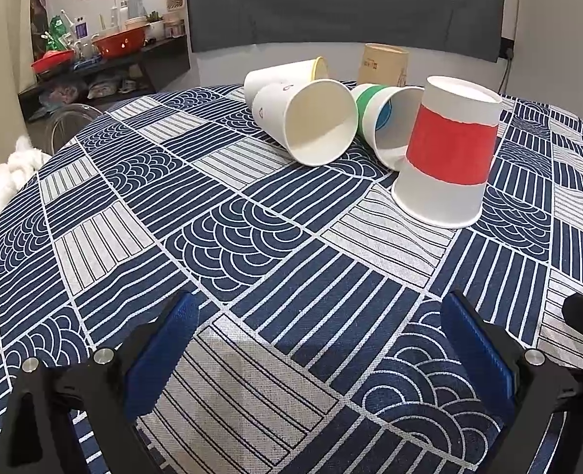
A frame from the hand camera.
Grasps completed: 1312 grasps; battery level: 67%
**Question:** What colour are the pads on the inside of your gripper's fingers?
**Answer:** The pads are blue.

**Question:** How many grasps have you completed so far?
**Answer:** 1312 grasps

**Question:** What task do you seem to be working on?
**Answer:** I seem to be handling or sorting cups on a table.

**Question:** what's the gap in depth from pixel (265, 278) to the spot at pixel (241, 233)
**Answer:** 2.7 centimeters

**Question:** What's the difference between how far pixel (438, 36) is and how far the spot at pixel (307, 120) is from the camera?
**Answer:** 54.4 centimeters

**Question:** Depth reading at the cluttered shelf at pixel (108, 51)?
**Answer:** 59.3 centimeters

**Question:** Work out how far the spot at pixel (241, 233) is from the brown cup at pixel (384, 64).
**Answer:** 23.8 centimeters

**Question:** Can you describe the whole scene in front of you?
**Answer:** Several cups, some upright and some on their sides, are grouped at the far side of a table covered with a patterned cloth. My open gripper is at the near edge of the view. In the background there is a dark panel and a shelf crowded with assorted items.

